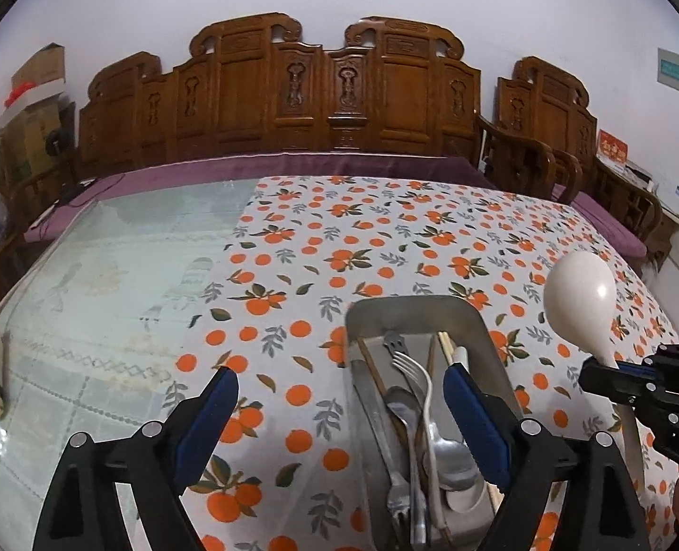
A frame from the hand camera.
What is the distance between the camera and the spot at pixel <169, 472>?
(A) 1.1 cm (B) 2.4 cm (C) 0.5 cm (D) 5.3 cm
(D) 5.3 cm
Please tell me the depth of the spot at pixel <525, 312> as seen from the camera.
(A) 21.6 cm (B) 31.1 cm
(B) 31.1 cm
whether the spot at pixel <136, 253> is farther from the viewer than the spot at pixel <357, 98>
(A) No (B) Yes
(A) No
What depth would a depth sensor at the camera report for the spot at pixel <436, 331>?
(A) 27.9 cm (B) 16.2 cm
(A) 27.9 cm
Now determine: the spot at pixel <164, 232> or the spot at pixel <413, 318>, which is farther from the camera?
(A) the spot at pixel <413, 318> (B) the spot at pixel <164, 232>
(B) the spot at pixel <164, 232>
